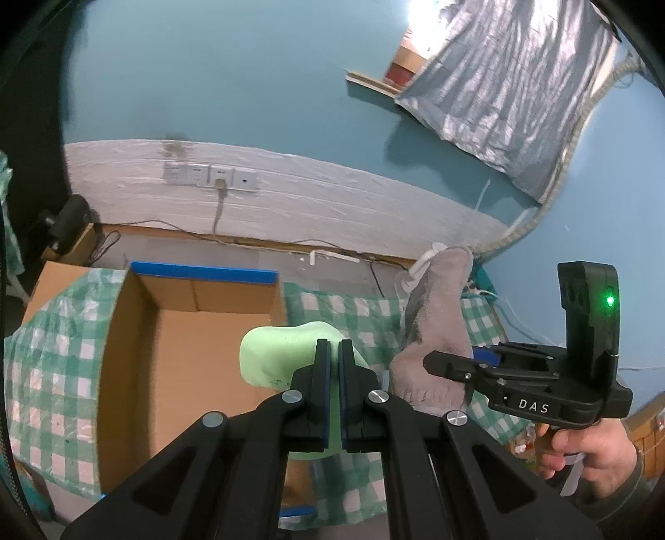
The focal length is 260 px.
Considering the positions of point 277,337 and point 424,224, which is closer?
point 277,337

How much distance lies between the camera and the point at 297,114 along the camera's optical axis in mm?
647

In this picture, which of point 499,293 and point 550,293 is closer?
point 550,293

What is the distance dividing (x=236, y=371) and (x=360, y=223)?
82.1 cm

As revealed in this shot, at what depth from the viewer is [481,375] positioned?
144mm

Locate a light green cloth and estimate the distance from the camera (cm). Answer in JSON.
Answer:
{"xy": [283, 353], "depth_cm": 13.5}

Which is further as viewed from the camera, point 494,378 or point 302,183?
point 302,183

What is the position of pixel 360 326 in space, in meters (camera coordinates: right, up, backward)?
(0.058, -0.089, -0.480)

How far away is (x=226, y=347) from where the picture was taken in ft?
1.21

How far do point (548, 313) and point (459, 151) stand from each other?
2.845 ft

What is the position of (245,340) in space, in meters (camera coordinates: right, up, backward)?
(-0.051, -0.036, -0.142)

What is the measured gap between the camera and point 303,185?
85.2cm

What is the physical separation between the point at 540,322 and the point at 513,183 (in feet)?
2.22

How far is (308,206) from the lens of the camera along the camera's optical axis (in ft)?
3.05

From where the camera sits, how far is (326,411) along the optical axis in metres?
0.08

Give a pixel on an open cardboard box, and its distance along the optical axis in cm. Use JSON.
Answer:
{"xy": [195, 374], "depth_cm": 32.3}

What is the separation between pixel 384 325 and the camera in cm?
50.5

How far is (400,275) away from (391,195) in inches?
16.46

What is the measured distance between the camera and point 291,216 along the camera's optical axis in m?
0.95
